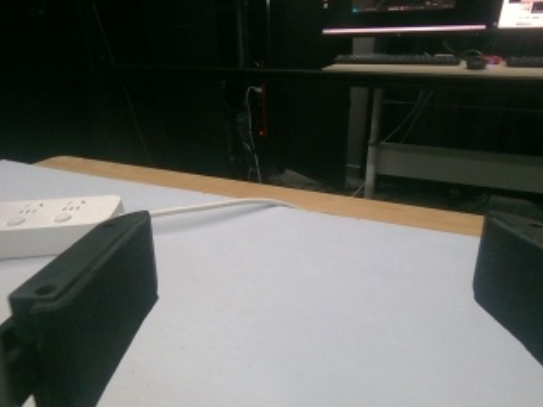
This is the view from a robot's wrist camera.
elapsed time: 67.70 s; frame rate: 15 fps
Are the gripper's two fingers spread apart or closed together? The two fingers are spread wide apart.
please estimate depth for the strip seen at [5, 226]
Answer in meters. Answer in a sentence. Along the camera's viewing axis, the strip seen at [5, 226] is 0.345 m out.
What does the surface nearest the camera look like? It is a pale, bluish-white tabletop with a light wooden edge.
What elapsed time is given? The elapsed time given is 67.70 s.
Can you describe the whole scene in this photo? Two dark gripper fingers reach in over a pale tabletop with a wooden edge, and a white power strip with a cable lies on the left. Behind it, in a dim room, there is a desk with keyboards and lit screens.
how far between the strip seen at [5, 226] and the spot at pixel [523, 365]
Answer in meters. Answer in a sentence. Measured in 3D, the distance from the strip seen at [5, 226] to the spot at pixel [523, 365] is 0.431 m.
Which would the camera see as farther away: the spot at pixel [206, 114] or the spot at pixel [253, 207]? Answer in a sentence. Between the spot at pixel [206, 114] and the spot at pixel [253, 207], the object deeper in the scene is the spot at pixel [206, 114].
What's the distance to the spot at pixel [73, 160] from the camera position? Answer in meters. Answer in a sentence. The z-distance from the camera to the spot at pixel [73, 160] is 0.691 m.
